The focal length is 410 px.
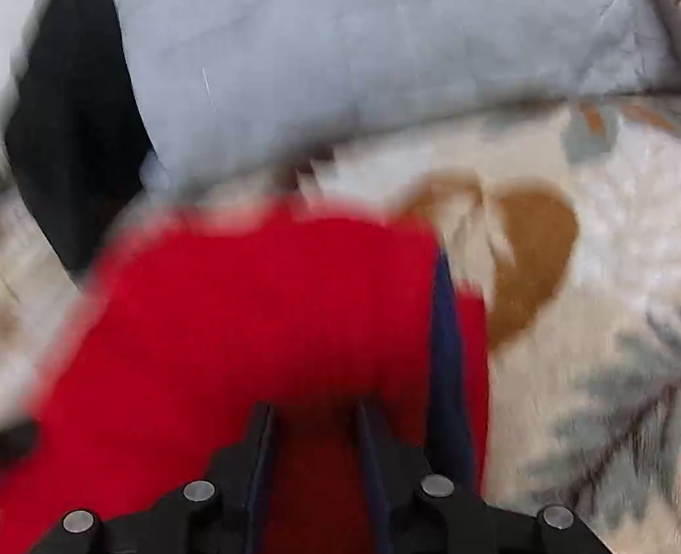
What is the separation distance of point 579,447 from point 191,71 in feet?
1.01

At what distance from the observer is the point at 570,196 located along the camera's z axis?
181mm

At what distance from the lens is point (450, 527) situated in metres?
0.06

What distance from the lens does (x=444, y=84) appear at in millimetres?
236

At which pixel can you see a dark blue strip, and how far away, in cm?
(447, 372), 12.4 cm

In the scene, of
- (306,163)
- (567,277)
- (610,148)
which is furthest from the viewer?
(306,163)

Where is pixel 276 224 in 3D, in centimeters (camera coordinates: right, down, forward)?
(-2.6, -2.1, 16.1)

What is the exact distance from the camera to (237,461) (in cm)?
8.4

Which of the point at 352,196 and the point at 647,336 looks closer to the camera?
the point at 647,336

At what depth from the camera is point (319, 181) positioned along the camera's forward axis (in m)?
0.27

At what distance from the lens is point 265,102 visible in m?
0.25

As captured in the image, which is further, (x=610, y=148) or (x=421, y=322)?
(x=610, y=148)

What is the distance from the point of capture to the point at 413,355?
0.12m

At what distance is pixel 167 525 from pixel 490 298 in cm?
14.8

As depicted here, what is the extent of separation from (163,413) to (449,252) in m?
0.14

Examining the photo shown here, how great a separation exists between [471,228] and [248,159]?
169 millimetres

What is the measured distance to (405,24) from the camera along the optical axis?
0.22m

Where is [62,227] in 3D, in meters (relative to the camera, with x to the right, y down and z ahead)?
(-0.259, -0.052, 0.314)
